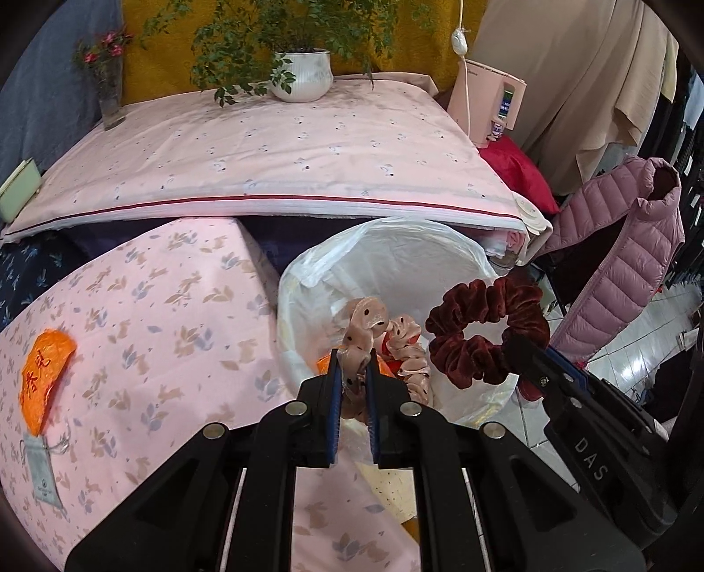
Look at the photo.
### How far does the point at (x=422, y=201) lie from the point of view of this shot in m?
0.337 metres

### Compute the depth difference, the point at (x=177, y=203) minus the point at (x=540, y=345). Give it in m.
0.181 metres

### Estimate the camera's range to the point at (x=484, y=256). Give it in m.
0.300 metres

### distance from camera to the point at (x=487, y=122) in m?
0.569 metres

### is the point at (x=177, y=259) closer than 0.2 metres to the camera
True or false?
false

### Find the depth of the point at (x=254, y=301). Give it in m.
0.265 metres

